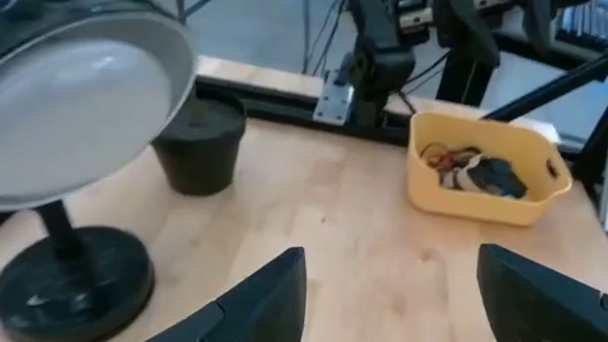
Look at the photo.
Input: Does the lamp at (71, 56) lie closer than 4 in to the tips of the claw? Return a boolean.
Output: false
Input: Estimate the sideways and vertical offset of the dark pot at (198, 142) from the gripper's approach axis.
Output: left: 6.9 in; down: 2.0 in
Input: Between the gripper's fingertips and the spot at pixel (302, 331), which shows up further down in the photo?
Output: the spot at pixel (302, 331)
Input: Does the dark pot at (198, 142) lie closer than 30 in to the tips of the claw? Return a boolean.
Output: true
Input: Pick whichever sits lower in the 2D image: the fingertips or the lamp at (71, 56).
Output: the fingertips
